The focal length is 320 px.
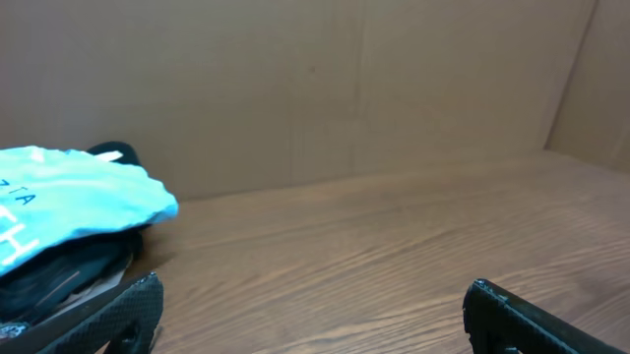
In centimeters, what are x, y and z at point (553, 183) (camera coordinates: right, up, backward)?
(56.2, -1.3, -74.8)

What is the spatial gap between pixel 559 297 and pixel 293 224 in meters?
0.395

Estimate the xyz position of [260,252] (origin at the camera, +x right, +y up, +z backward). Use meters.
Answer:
(-0.085, -0.113, -0.487)

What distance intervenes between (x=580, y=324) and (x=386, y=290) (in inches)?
9.01

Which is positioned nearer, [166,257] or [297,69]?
[166,257]

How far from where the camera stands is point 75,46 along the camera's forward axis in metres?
0.469

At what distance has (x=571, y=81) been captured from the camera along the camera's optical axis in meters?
0.896

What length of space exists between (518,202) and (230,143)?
595 millimetres

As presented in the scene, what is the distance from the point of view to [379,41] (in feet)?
2.092

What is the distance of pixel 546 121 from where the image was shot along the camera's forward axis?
92.6 cm

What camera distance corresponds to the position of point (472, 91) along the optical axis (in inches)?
30.72

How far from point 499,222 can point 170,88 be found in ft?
2.063

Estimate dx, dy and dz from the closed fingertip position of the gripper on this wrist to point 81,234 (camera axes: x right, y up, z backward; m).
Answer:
(-0.254, -0.028, -0.249)

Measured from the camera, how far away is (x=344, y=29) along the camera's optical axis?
0.601 meters

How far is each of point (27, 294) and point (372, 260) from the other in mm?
408

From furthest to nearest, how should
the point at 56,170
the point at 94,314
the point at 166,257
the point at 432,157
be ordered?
1. the point at 432,157
2. the point at 166,257
3. the point at 56,170
4. the point at 94,314

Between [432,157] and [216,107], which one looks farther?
[432,157]

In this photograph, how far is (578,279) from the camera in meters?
0.448

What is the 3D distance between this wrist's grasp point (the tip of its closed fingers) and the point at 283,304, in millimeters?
327

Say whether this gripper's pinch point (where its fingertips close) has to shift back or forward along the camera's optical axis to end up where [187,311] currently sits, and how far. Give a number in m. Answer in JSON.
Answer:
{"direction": "forward", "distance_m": 0.286}

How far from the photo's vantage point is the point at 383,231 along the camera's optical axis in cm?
54.6

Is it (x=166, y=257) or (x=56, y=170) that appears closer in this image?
(x=56, y=170)

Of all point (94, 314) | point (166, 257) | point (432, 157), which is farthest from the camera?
point (432, 157)

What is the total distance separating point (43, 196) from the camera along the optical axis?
13.50 inches

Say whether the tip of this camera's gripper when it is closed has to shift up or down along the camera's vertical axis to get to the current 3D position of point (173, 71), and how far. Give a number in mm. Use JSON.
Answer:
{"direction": "up", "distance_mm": 211}

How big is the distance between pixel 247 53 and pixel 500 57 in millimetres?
610

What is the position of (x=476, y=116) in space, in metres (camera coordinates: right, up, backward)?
(0.413, 0.157, -0.816)
